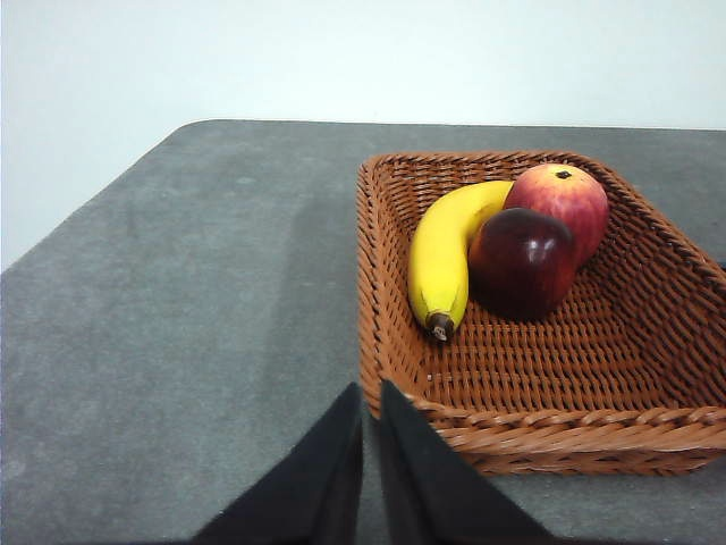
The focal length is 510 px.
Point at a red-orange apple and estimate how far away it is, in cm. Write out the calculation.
Pixel: (556, 190)
Edge pixels: (523, 172), (603, 235)
Size in pixels = √((603 − 523)² + (235 − 172)²) = 102 px
Real size ≈ 6.9 cm
Distance = focal length × real size ÷ size in pixels = 510 × 6.9 ÷ 102 = 34.5 cm
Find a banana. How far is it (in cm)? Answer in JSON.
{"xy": [447, 227], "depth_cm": 34.8}
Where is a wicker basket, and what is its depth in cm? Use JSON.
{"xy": [608, 385], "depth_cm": 28.5}
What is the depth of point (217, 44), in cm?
67.2
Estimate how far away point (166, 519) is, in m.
0.227
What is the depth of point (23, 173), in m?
0.752
